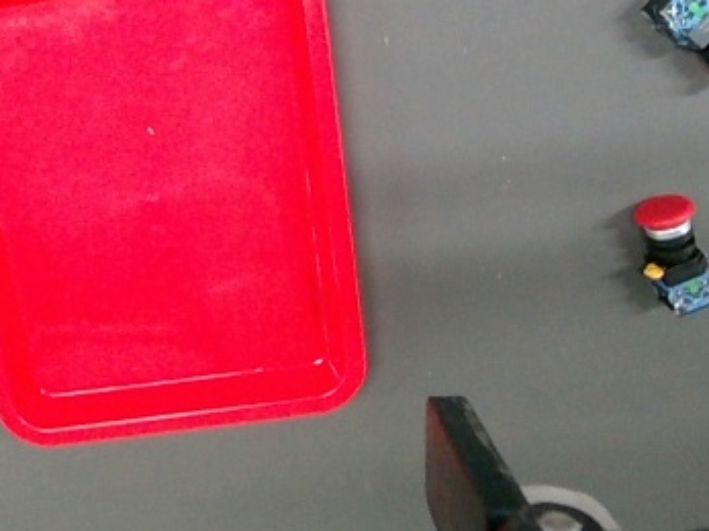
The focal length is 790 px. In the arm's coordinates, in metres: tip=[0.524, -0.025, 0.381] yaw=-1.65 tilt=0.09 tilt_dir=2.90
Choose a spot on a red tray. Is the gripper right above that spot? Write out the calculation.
Red tray: at (133, 103)
Where the gripper would land: (240, 141)
Offset right in the picture ≈ -0.071 m
Offset up in the picture ≈ 0.028 m
Picture right, in the arm's axes = (cos(yaw), sin(yaw)) = (cos(-1.65), sin(-1.65)) = (-0.079, -0.997)
Picture up, in the arm's axes = (-sin(yaw), cos(yaw)) = (0.997, -0.079)
Move = offset right × picture right + offset up × picture up = -0.071 × (-0.079, -0.997) + 0.028 × (0.997, -0.079) = (0.034, 0.069) m
Target = tip + move = (0.524, -0.025) + (0.034, 0.069) = (0.558, 0.044) m
Distance to move = √(0.034² + 0.069²) = 0.077 m
Lined up (within 0.02 m)? 0.077 ≥ 0.02, so no
